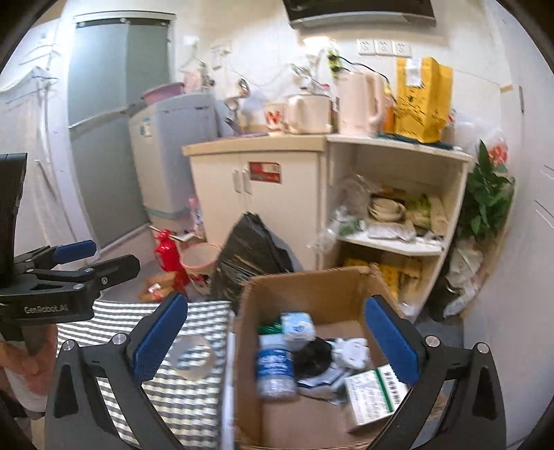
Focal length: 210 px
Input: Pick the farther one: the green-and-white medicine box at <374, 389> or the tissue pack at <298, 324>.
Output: the tissue pack
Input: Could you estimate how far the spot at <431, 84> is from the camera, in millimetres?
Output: 417 millimetres
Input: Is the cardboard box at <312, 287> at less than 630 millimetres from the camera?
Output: yes
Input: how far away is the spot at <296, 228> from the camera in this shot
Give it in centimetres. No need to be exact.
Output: 85 centimetres
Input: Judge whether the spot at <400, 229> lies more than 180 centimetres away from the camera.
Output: no
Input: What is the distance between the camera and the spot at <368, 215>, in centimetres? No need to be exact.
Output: 85 centimetres
